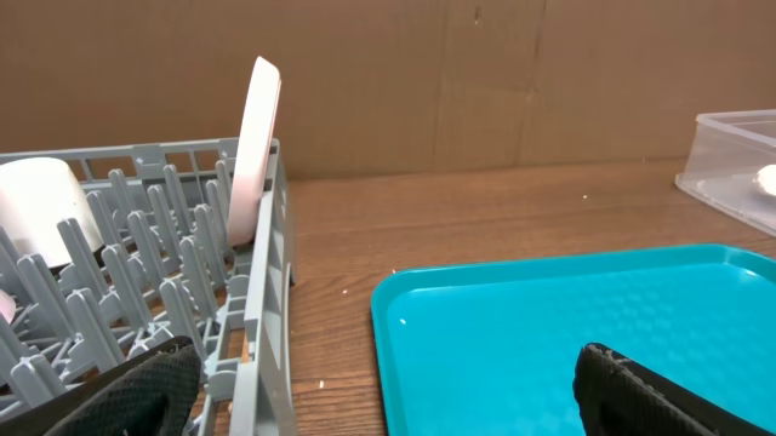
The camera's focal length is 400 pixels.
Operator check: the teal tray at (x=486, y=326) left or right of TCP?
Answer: From what I can see, right.
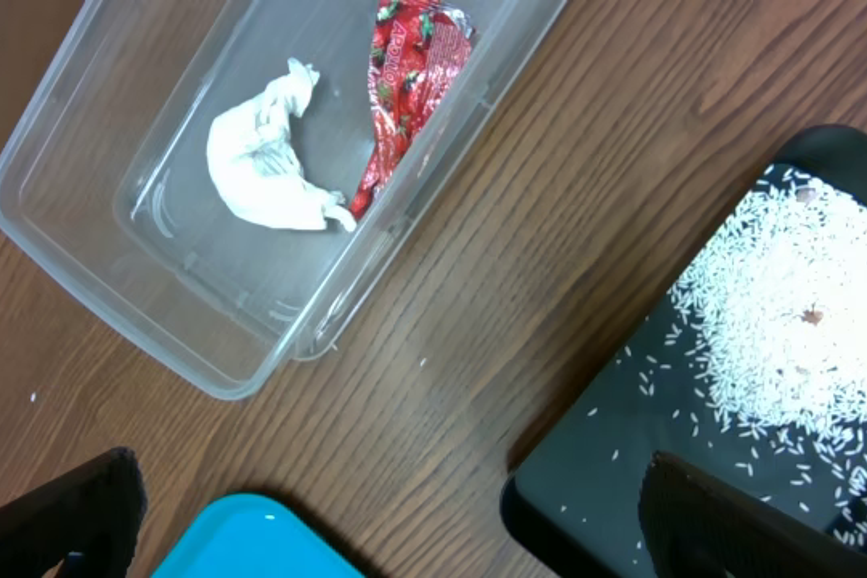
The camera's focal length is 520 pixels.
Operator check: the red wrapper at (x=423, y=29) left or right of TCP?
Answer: From what I can see, right.
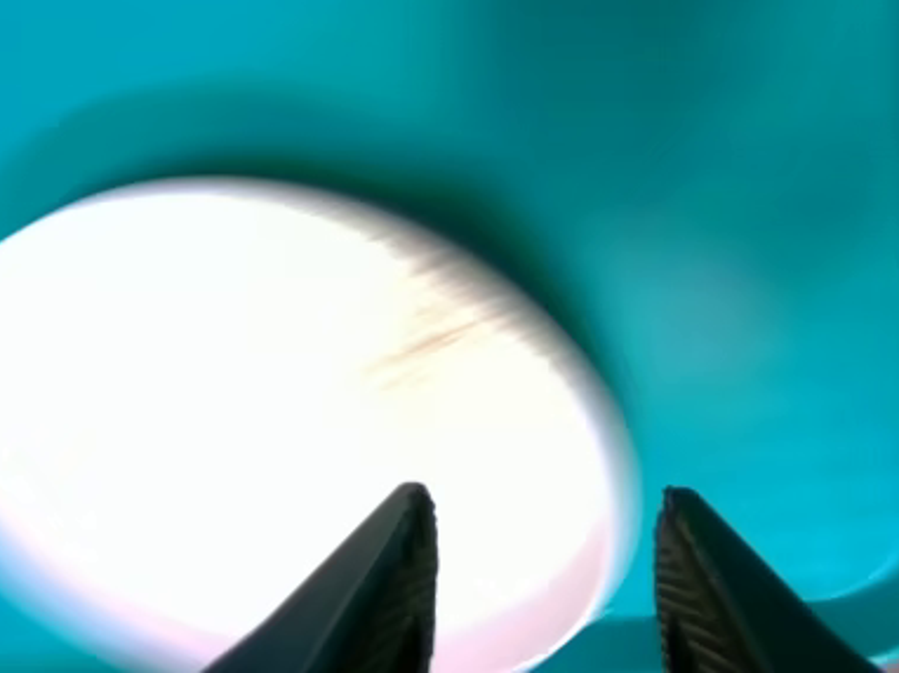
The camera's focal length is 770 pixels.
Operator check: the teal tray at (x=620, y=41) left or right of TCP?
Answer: From what I can see, right.
